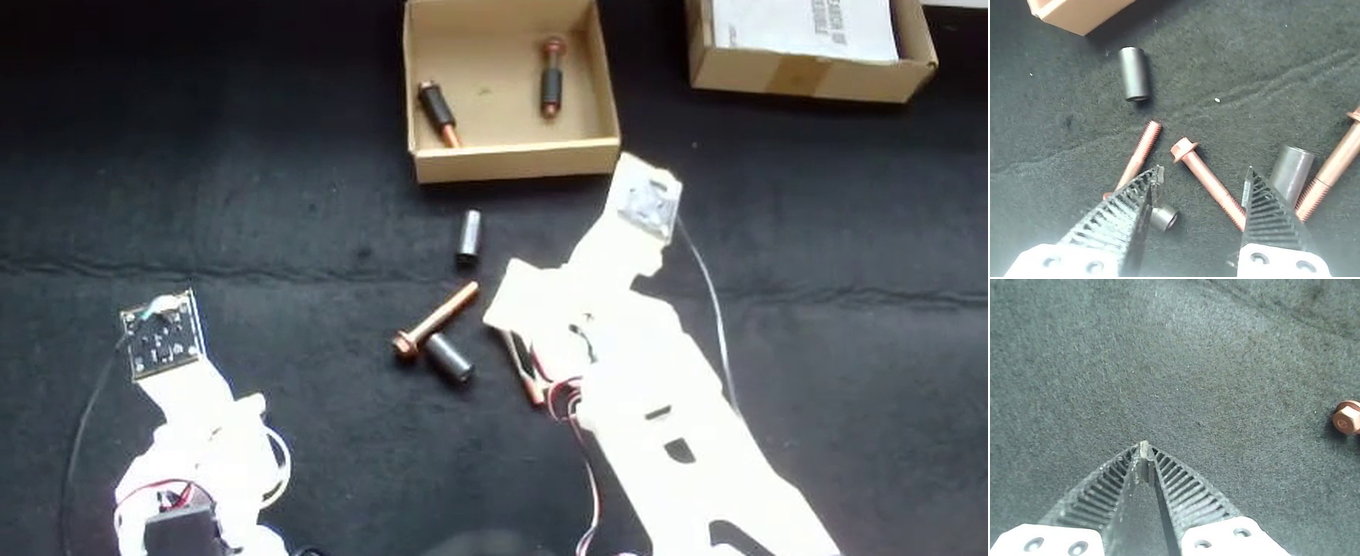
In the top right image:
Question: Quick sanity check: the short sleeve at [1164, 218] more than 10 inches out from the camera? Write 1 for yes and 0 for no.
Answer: 0

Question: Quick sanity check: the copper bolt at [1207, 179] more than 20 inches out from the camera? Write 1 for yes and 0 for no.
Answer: 0

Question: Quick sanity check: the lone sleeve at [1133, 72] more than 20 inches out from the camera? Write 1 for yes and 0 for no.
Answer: 0

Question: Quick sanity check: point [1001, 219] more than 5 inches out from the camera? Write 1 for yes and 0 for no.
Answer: 1

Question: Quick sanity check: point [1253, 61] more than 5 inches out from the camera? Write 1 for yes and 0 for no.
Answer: 1

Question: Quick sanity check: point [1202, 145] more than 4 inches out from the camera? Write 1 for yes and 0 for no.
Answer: 1

